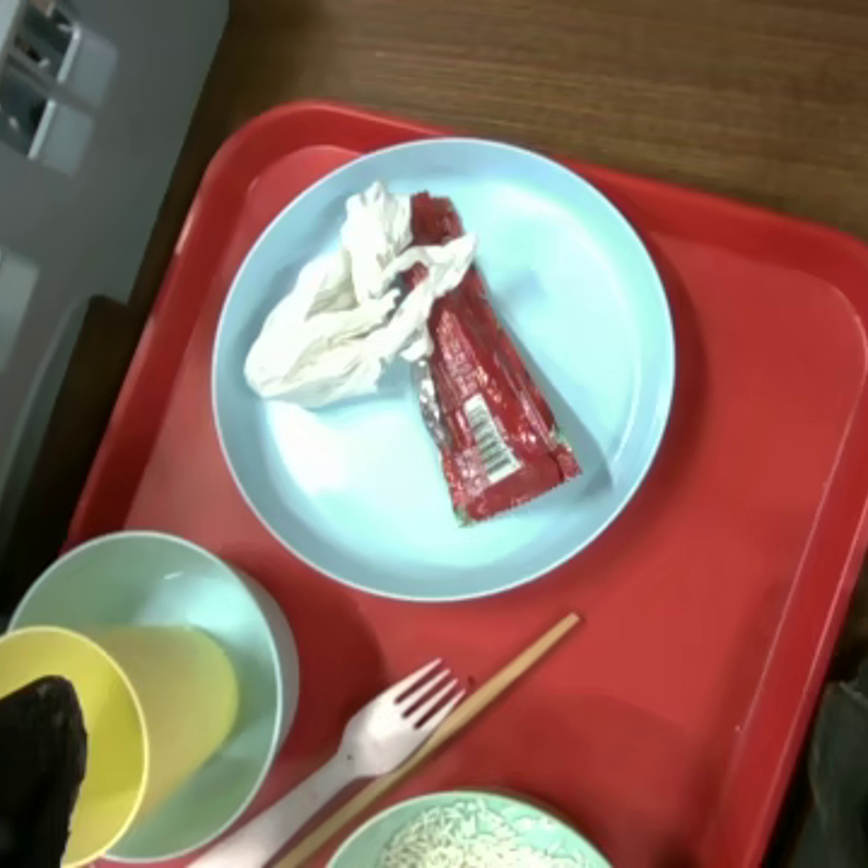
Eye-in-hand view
Depth-wise, along the approach, the plate at column 338, row 471 lies in front of the fingers by 21.7 cm.
From the end effector fingertips to the red serving tray at column 642, row 734 it is 22.4 cm.
Measured from the fingertips in the gripper frame, the bowl at column 505, row 818 lies 2.1 cm to the right, 17.5 cm down and 12.8 cm forward.
